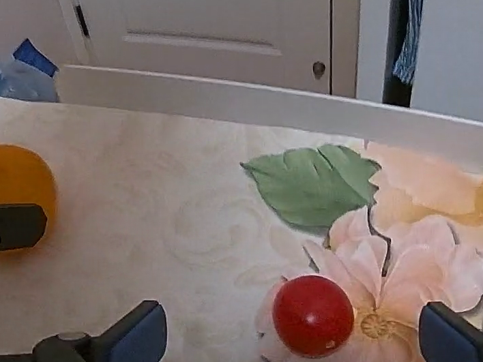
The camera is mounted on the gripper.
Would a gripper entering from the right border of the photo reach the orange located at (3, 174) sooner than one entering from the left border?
no

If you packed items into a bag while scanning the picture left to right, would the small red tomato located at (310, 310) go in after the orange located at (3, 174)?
yes

